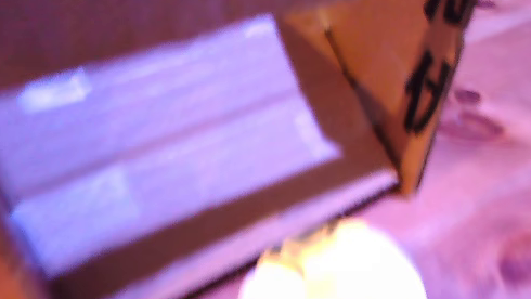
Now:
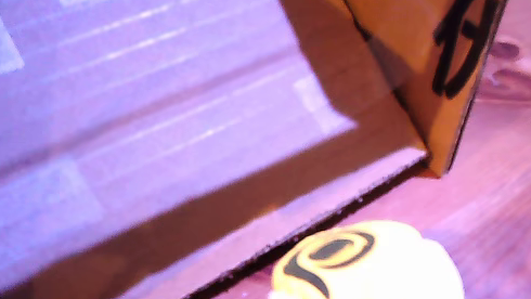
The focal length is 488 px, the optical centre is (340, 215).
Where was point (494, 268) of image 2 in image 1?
[449, 273]
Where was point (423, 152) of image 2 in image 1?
[395, 178]
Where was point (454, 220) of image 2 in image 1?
[419, 234]
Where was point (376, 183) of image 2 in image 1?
[356, 201]
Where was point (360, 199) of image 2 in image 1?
[343, 215]
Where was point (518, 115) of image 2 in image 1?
[476, 151]
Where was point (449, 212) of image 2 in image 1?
[415, 228]
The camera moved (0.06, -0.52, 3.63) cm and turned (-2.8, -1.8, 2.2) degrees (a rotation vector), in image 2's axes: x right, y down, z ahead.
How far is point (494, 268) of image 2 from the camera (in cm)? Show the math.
Same point in image 1: (449, 273)
Lens distortion: small
Corrected for the turn = (449, 273) rotated by (2.8, 1.8, -2.2) degrees = (466, 245)
Shift in x = 466 - 494 = -28 px
Pixels from centre = 466 - 340 = 126 px
Depth = (focal length * move right - pixels from centre * move ahead) / shift = (488 * 0.06 - 126 * 3.63) / (-28) = (29.28 - 457.38) / (-28) = -428.1 / (-28) = 15.3 cm
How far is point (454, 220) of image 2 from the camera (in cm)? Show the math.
Same point in image 1: (419, 234)
Lens distortion: small
Corrected for the turn = (419, 234) rotated by (2.8, 1.8, -2.2) degrees = (435, 207)
Shift in x = 435 - 454 = -19 px
Pixels from centre = 435 - 340 = 95 px
Depth = (focal length * move right - pixels from centre * move ahead) / shift = (488 * 0.06 - 95 * 3.63) / (-19) = (29.28 - 344.85) / (-19) = -315.57 / (-19) = 16.6 cm
